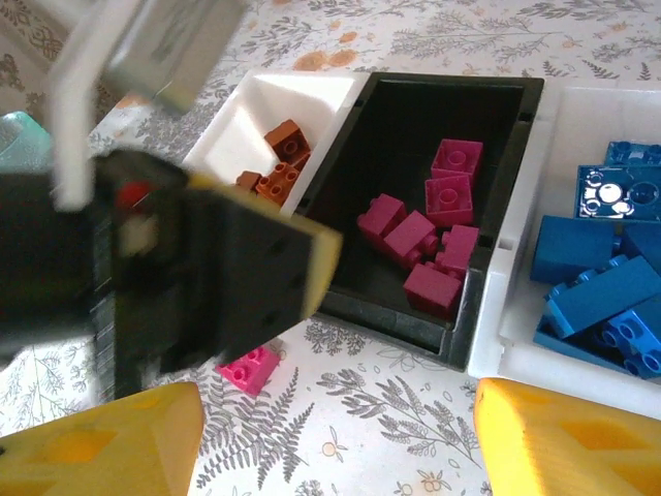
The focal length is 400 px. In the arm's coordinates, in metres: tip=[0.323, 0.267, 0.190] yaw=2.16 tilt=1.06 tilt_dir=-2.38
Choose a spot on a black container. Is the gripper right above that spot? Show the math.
Black container: at (413, 320)
Spot straight below the gripper: (430, 470)
Offset right in the picture ≈ 0.007 m, ignoring height (the point only appears left of the landing spot because of the viewpoint)
Offset up in the picture ≈ 0.073 m
Picture right, in the arm's axes = (cos(yaw), sin(yaw)) = (cos(2.16), sin(2.16)) = (-0.556, 0.831)
Picture up, in the arm's axes = (-sin(yaw), cos(yaw)) = (-0.831, -0.556)
Move = offset right × picture right + offset up × picture up = 0.007 × (-0.556, 0.831) + 0.073 × (-0.831, -0.556) = (-0.065, -0.035) m
Goal = tip + move = (0.323, 0.267) + (-0.065, -0.035) = (0.258, 0.232) m
Length of the move = √((-0.065)² + (-0.035)²) = 0.074 m
Lined up (within 0.02 m)? 0.074 ≥ 0.02, so no
